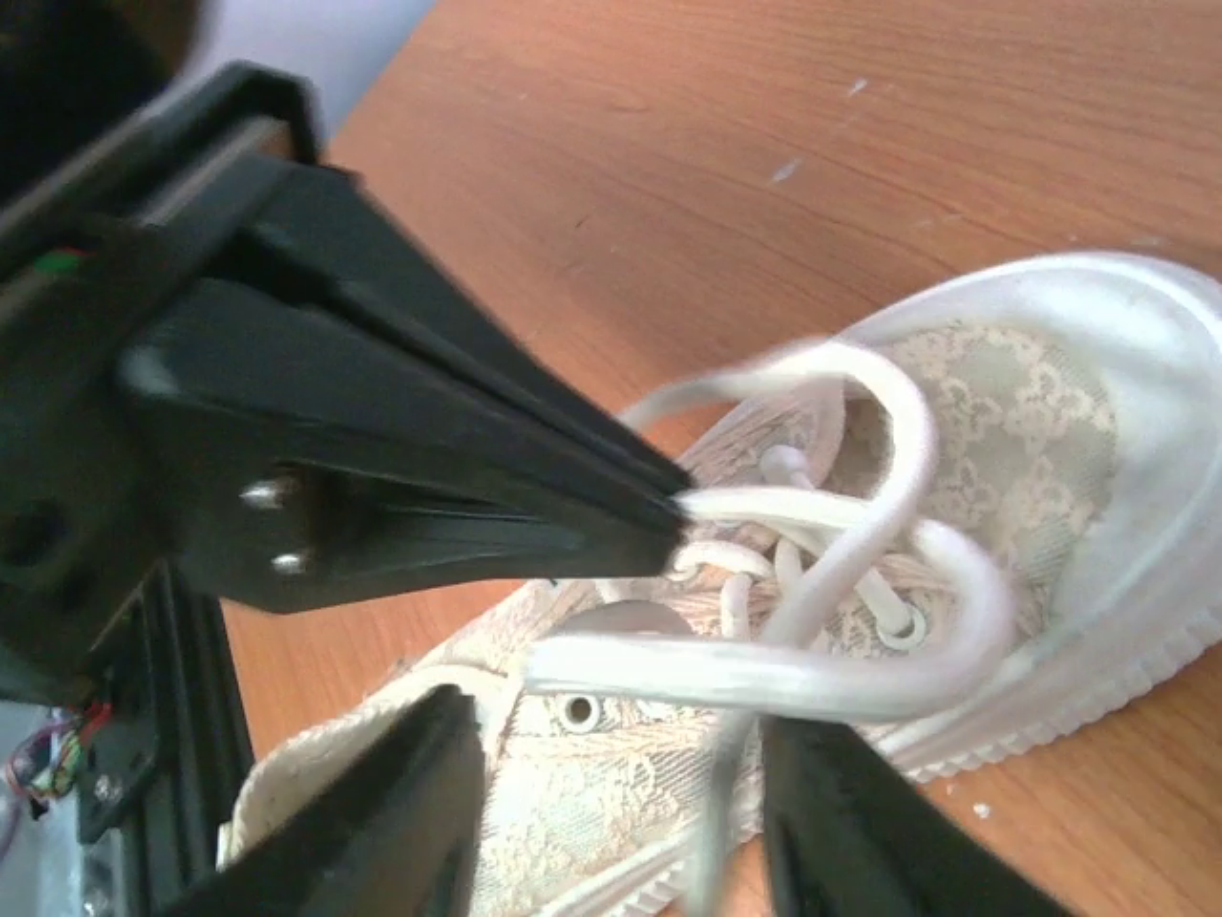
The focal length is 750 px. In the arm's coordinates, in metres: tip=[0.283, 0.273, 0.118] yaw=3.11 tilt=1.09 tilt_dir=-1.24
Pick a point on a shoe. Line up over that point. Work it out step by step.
Shoe: at (1062, 371)
Where the gripper would land: (620, 722)
Offset right in the picture ≈ 0.060 m
Offset up in the picture ≈ 0.066 m
Picture right, in the arm's axes = (cos(yaw), sin(yaw)) = (cos(3.11), sin(3.11)) = (-1.000, 0.032)
Picture up, in the arm's axes = (-sin(yaw), cos(yaw)) = (-0.032, -1.000)
Move = offset right · picture right + offset up · picture up = 0.060 · (-1.000, 0.032) + 0.066 · (-0.032, -1.000) = (-0.062, -0.064) m
New position = tip + move = (0.283, 0.273) + (-0.062, -0.064) = (0.221, 0.209) m
Length of the move = √((-0.062)² + (-0.064)²) = 0.089 m
Lined up before the move (within 0.02 m)? 0.089 ≥ 0.02, so no
